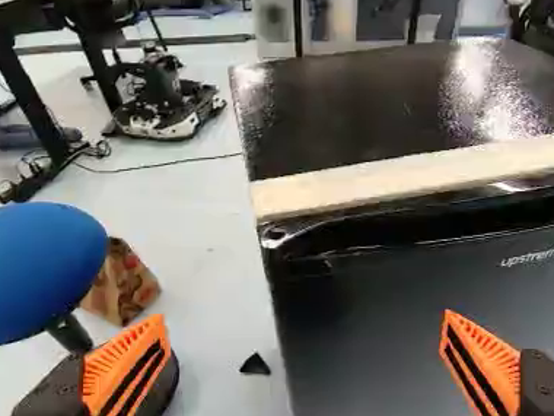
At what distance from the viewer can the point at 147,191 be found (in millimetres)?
1748

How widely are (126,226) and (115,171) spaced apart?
52.0 centimetres

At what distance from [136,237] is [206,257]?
13.67 inches

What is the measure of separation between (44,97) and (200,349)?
289.1 centimetres

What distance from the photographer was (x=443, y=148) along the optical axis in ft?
0.996

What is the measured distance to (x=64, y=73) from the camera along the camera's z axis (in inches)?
138.45

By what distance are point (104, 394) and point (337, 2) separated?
3370mm

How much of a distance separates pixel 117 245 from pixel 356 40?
2.838 m

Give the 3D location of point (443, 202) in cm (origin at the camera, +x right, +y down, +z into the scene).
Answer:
(12.4, -0.4, 25.1)

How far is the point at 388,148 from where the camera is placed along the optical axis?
0.314m

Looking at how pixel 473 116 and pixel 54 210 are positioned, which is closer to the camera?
pixel 473 116

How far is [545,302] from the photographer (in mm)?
330

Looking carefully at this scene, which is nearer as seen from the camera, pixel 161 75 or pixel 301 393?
pixel 301 393

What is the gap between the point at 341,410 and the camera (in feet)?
1.346

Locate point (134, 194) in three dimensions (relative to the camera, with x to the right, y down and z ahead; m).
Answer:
(-0.676, -0.055, 1.739)

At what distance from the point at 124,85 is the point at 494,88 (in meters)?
2.774

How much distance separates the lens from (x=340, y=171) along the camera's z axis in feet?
0.957

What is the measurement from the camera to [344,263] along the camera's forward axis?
0.822 ft

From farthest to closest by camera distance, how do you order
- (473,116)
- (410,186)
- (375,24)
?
(375,24), (473,116), (410,186)

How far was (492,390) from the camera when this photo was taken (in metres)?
0.120

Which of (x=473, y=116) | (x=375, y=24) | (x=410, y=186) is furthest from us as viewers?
(x=375, y=24)

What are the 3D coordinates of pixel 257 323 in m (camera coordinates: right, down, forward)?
(-0.061, 0.364, 1.071)
